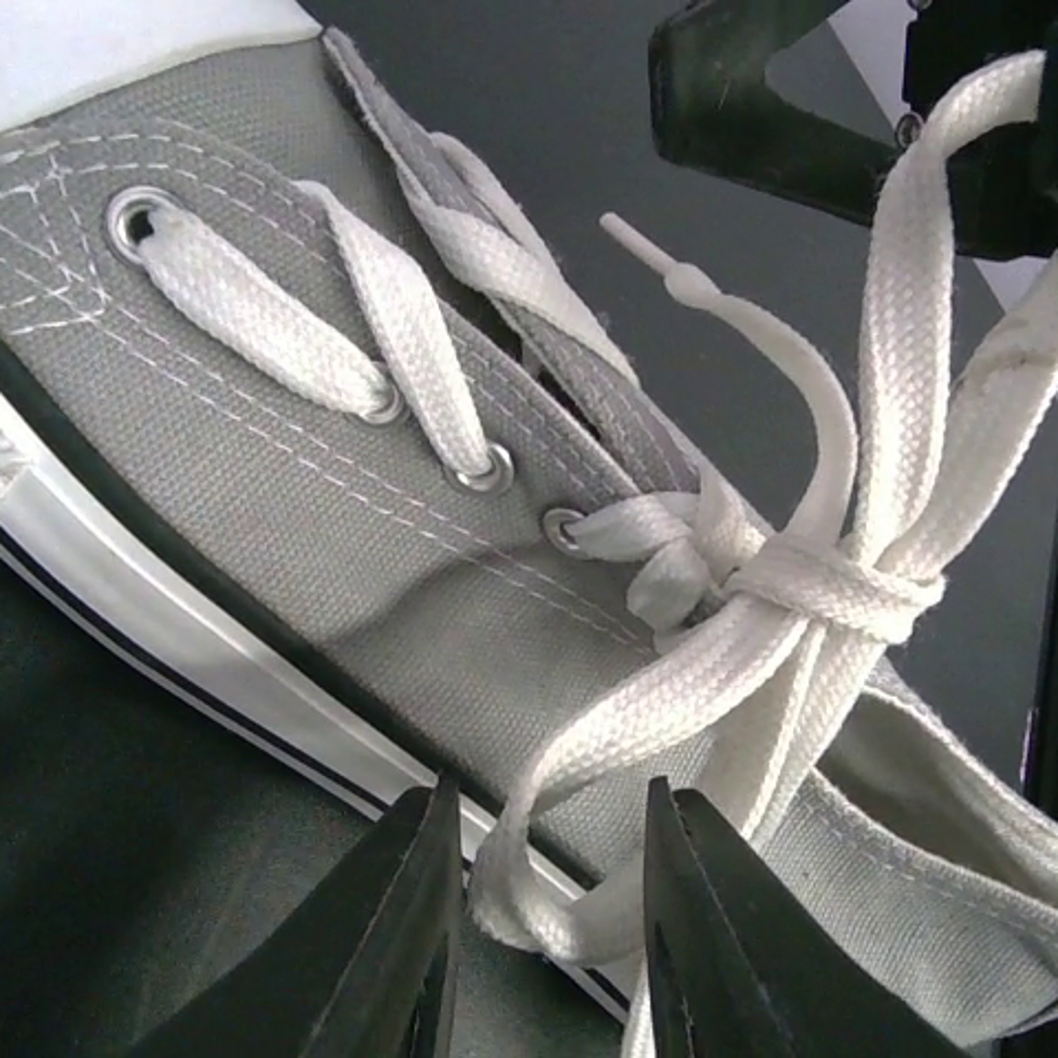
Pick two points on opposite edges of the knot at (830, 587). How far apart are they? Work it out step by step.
True span ≈ 1.9 cm
Edge pixels: (746, 564), (920, 612)
Span in the image = √((920 - 746)² + (612 - 564)²) = 180 px
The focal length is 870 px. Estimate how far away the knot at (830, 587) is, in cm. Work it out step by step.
Distance from the camera = focal length × true span / span in the image = 870 × 1.9 / 180 = 9.2 cm
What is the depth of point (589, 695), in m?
0.124
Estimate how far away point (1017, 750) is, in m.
0.318
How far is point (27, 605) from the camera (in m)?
0.115
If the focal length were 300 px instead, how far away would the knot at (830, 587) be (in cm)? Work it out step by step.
Distance from the camera = focal length × true span / span in the image = 300 × 1.9 / 180 = 3.2 cm
